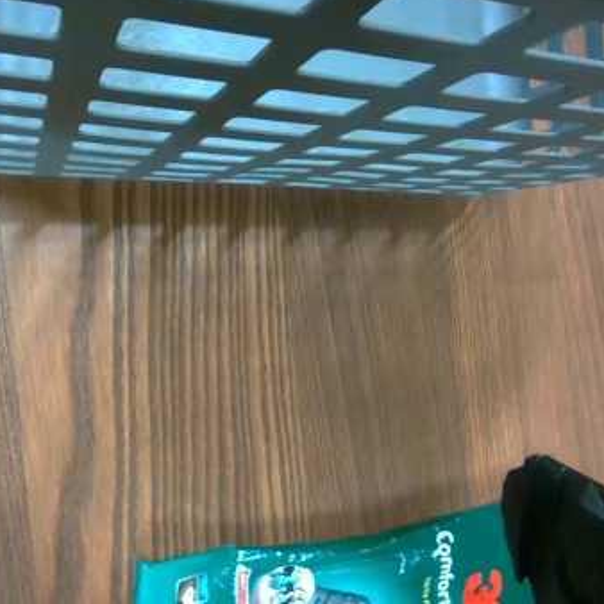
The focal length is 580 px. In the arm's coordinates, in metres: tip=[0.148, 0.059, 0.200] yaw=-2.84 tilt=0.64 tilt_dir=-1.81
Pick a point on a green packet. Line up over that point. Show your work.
Green packet: at (436, 562)
Where the gripper would land: (81, 381)
Offset right in the picture ~ 0.208 m
Offset up in the picture ~ -0.109 m
Picture right, in the arm's axes = (cos(yaw), sin(yaw)) = (cos(-2.84), sin(-2.84)) = (-0.955, -0.297)
Picture up, in the arm's axes = (-sin(yaw), cos(yaw)) = (0.297, -0.955)
Move = offset right * picture right + offset up * picture up = 0.208 * (-0.955, -0.297) + (-0.109) * (0.297, -0.955) = (-0.231, 0.042) m
Goal = tip + move = (0.148, 0.059) + (-0.231, 0.042) = (-0.083, 0.101) m
Length of the move = sqrt((-0.231)**2 + 0.042**2) = 0.235 m
Lined up before moving (within 0.02 m)? 0.235 >= 0.02, so no
